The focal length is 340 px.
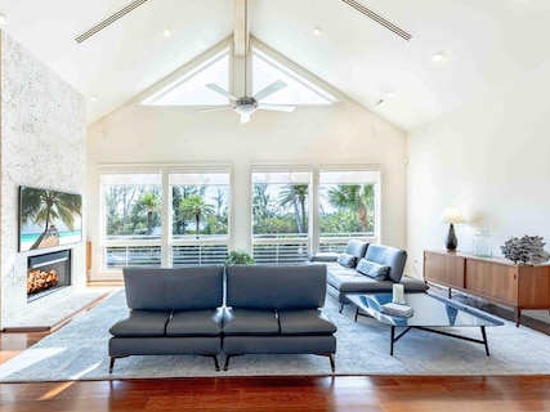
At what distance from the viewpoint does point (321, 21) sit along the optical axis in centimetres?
547

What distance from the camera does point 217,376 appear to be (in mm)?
2737

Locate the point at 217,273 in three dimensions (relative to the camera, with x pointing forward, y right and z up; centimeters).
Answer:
(321, -58, -66)

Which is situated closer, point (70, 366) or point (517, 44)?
point (70, 366)

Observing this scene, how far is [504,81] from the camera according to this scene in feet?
17.5

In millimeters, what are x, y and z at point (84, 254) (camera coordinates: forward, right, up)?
(5723, -3491, -884)

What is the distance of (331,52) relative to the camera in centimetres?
613

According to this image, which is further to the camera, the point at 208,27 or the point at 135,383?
the point at 208,27

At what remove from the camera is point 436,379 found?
2.91 m

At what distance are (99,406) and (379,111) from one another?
7225 mm

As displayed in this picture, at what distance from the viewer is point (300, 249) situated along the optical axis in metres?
7.56

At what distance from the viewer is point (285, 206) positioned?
7.51 m

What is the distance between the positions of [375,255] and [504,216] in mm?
1851

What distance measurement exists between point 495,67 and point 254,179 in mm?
4346

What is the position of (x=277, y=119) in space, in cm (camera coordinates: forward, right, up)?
(751, -1, 188)

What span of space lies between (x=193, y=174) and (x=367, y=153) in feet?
12.6

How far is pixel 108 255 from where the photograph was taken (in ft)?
22.5

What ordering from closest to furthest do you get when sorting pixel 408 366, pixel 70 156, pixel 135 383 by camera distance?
pixel 135 383
pixel 408 366
pixel 70 156

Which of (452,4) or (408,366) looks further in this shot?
(452,4)

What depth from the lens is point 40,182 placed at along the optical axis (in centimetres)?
438

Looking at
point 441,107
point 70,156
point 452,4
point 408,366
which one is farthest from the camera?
point 441,107

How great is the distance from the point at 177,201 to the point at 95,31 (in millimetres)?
3576

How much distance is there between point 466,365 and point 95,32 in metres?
5.78
